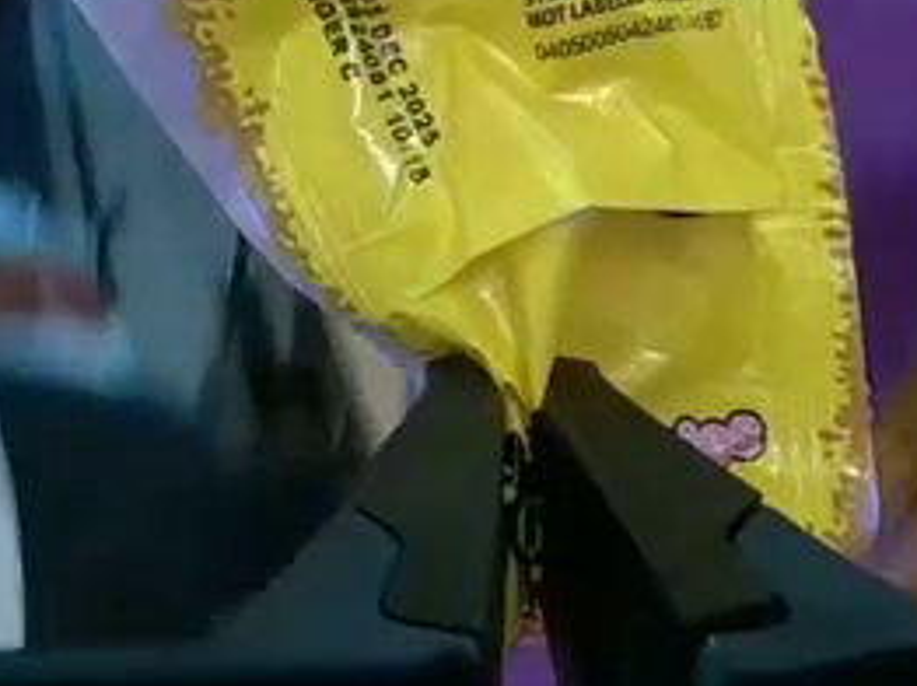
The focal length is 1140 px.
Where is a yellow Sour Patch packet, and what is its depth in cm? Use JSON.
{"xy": [512, 75], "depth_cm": 11.0}
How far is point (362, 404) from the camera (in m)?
0.452
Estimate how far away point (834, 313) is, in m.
0.114
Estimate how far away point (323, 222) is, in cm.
10.5
